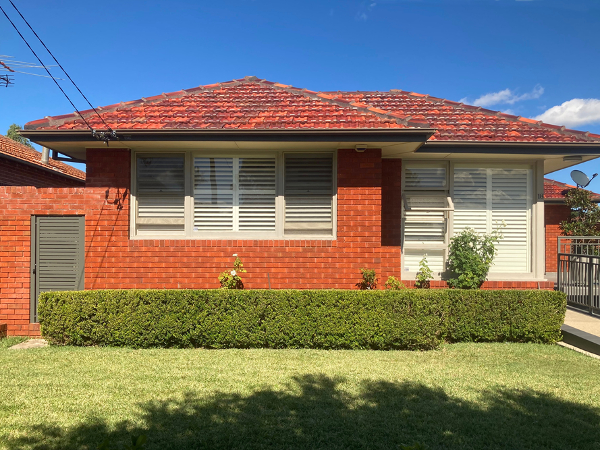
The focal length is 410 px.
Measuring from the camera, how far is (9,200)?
7.31 m

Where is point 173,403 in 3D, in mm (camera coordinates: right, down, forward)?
(-1298, 1823, 4246)

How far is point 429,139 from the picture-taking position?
25.9 ft

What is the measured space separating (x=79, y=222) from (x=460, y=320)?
6832mm

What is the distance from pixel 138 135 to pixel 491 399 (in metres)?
6.51

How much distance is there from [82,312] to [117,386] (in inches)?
90.9

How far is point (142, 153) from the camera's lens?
779 centimetres

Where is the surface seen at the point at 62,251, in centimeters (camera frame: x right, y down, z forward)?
(-425, 47, 743)

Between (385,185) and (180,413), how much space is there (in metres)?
6.02

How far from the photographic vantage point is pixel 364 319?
21.2 ft

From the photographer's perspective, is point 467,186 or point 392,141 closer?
point 392,141

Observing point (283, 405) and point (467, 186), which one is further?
point (467, 186)

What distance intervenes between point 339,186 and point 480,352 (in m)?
3.55

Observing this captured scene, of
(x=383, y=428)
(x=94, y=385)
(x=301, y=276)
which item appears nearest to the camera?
(x=383, y=428)

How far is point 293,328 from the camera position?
6477mm

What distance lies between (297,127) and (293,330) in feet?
11.2

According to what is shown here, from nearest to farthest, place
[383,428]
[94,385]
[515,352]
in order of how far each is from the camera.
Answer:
[383,428] < [94,385] < [515,352]

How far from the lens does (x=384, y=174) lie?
855 centimetres

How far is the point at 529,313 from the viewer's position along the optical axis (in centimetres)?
678

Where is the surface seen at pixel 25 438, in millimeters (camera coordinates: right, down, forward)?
(-2339, 1816, 3541)

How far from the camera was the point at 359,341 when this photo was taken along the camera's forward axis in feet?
21.2

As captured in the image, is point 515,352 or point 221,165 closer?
point 515,352

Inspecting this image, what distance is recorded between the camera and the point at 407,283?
828cm
